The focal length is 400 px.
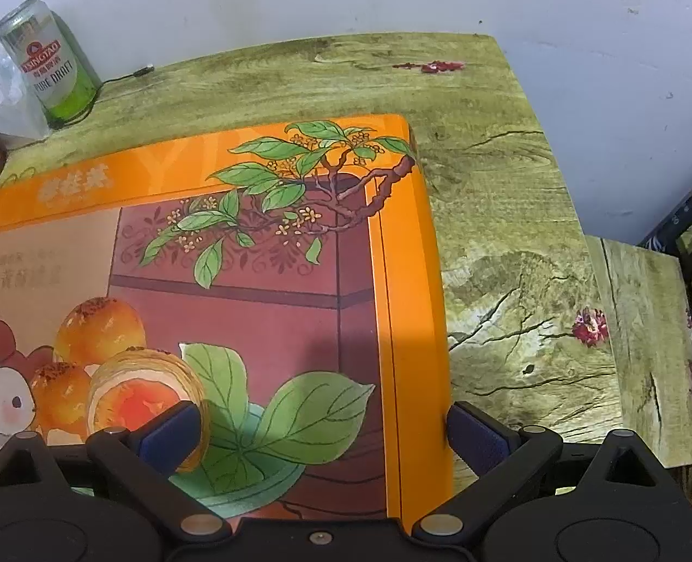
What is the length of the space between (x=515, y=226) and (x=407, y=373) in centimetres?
15.5

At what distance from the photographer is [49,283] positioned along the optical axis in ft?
0.588

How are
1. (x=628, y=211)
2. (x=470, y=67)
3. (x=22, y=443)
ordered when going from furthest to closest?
1. (x=628, y=211)
2. (x=470, y=67)
3. (x=22, y=443)

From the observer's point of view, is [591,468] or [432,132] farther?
[432,132]

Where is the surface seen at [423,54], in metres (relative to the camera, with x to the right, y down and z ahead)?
(0.078, -0.224, 0.355)

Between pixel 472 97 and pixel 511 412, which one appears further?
pixel 472 97

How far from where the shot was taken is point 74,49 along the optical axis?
1.142ft

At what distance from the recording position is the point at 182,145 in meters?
0.204

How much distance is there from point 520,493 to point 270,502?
101 millimetres

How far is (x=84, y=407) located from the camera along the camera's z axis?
154 millimetres

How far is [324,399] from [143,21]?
43.7 cm

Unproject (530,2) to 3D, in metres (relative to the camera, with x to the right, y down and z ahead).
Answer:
(0.197, -0.296, 0.324)

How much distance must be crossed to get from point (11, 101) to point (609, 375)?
23.33 inches

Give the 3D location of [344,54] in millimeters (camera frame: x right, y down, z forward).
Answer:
(2, -226, 363)

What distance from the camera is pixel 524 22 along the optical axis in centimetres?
34.9

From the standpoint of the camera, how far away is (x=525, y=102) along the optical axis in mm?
314

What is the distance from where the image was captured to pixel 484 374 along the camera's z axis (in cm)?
21.2

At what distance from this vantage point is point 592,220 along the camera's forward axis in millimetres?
652

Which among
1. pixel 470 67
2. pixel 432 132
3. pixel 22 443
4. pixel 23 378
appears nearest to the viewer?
pixel 22 443

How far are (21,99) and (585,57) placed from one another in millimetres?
648

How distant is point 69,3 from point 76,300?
380 mm

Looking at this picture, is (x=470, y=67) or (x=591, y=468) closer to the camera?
(x=591, y=468)

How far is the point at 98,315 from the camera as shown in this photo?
17.1 centimetres
